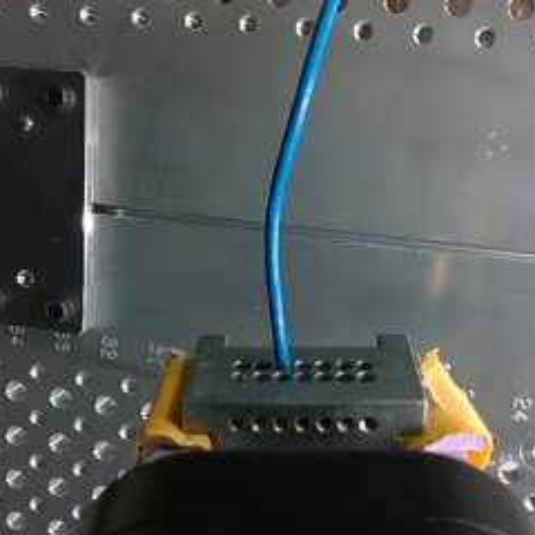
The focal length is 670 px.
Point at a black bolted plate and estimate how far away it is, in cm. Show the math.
Location: (25, 195)
Opposite edges: (25, 70), (25, 326)
Span in pixels = 326 - 70 = 256 px
True span ≈ 9.8 cm
Distance = focal length × true span / span in pixels = 670 × 9.8 / 256 = 25.6 cm
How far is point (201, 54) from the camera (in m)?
0.240
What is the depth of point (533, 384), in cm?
24.0
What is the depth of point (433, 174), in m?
0.233
